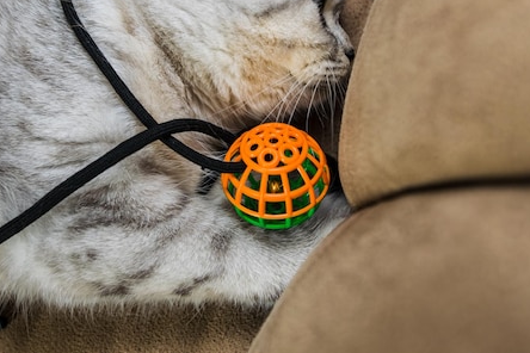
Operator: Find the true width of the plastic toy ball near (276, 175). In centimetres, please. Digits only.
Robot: 4.1
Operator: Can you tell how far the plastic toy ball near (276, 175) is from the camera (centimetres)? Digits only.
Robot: 35.9
